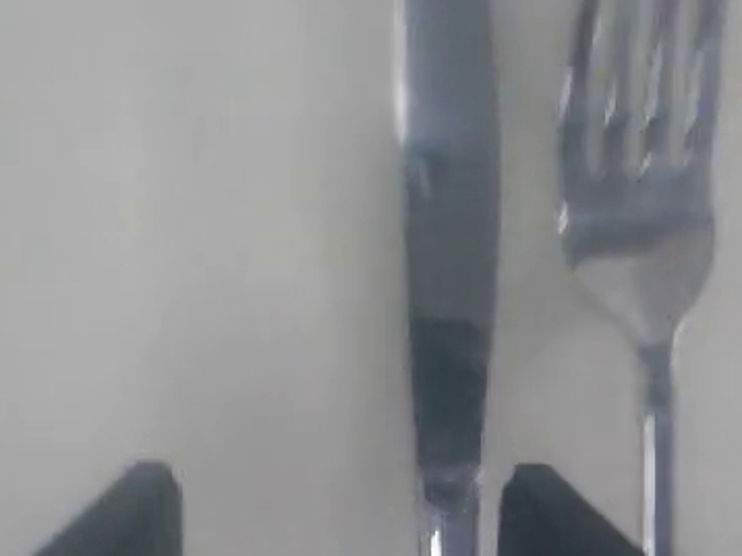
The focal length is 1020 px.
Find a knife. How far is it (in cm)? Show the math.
Pixel: (446, 63)
Endpoints: (410, 333), (492, 329)
Size in the image = √((492 - 410)² + (333 - 329)²) = 82 px
Real size ≈ 1.5 cm
Depth = focal length × real size / size in the image = 1020 × 1.5 / 82 = 18.7 cm
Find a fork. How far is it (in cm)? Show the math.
Pixel: (639, 102)
Endpoints: (563, 201), (712, 212)
Size in the image = √((712 - 563)² + (212 - 201)²) = 149 px
Real size ≈ 2.6 cm
Depth = focal length × real size / size in the image = 1020 × 2.6 / 149 = 17.8 cm
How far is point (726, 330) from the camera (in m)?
0.183
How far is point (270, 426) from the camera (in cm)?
18.3
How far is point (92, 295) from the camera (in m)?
0.181
